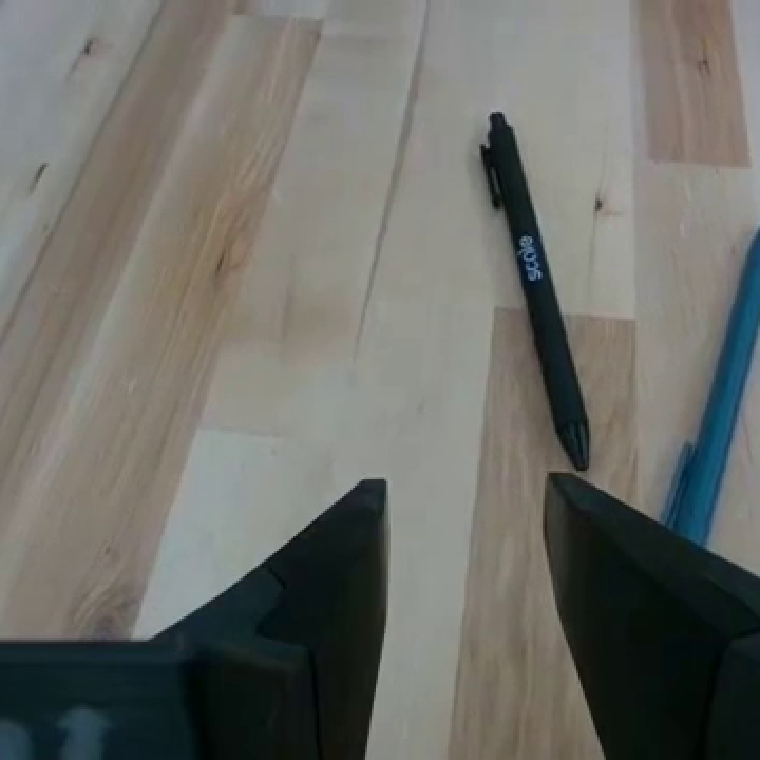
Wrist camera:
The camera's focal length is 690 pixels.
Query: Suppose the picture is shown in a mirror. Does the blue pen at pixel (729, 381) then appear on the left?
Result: yes
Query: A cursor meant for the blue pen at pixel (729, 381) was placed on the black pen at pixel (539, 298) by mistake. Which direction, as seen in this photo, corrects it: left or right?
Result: right
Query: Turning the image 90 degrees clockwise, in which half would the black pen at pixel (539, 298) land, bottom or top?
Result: bottom
